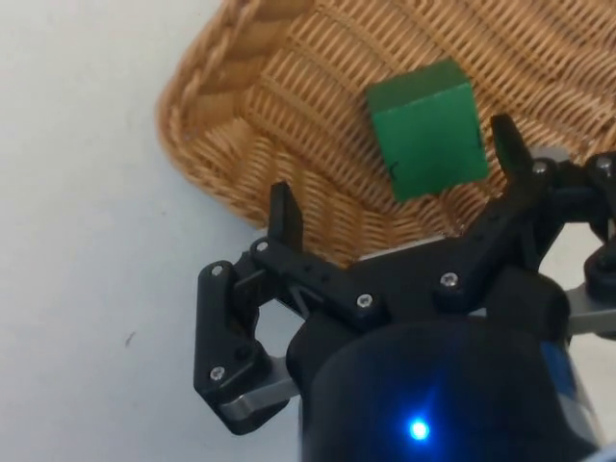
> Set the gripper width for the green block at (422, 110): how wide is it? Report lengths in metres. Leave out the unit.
0.047
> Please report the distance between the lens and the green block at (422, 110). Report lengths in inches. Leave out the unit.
11.0
